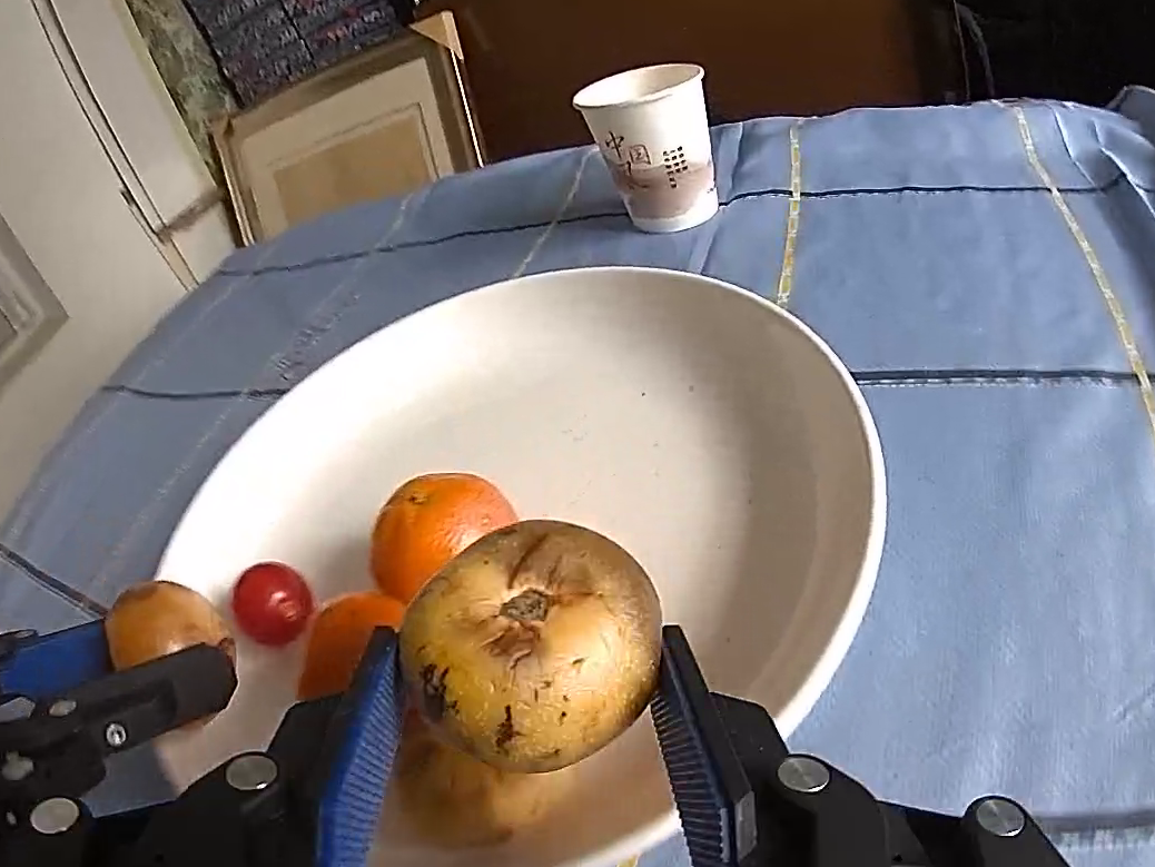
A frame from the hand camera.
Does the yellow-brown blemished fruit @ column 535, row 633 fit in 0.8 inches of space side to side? no
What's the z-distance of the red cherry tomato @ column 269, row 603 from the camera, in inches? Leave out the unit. 8.6
